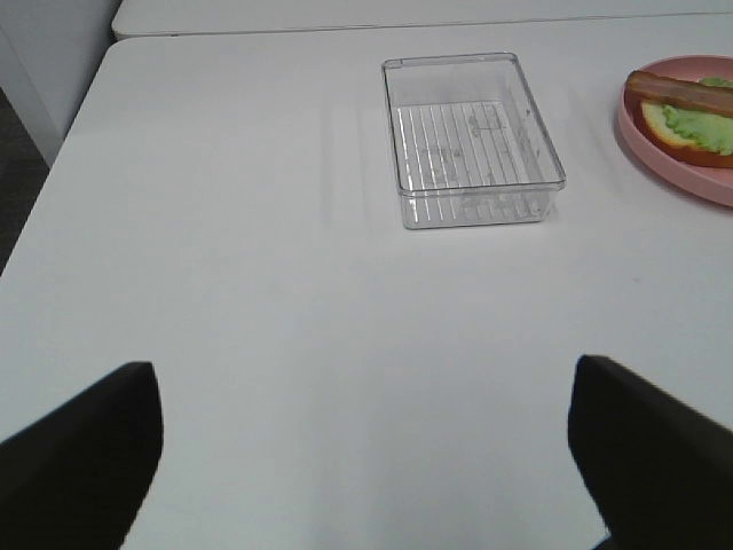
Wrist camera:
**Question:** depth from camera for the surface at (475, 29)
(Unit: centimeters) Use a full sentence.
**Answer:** From where the picture was taken, the surface at (475, 29) is about 68.8 centimeters away.

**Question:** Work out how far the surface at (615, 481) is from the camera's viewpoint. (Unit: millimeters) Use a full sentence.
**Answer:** From where the picture was taken, the surface at (615, 481) is about 103 millimeters away.

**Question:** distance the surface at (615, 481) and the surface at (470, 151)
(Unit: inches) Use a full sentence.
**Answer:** The distance of the surface at (615, 481) from the surface at (470, 151) is about 18.3 inches.

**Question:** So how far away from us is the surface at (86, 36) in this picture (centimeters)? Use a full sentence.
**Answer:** The surface at (86, 36) is at a depth of 64.1 centimeters.

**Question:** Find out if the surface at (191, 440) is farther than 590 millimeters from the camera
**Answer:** no

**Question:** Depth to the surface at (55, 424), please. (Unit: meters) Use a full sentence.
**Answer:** Measured from the camera, the surface at (55, 424) is 0.090 meters away.

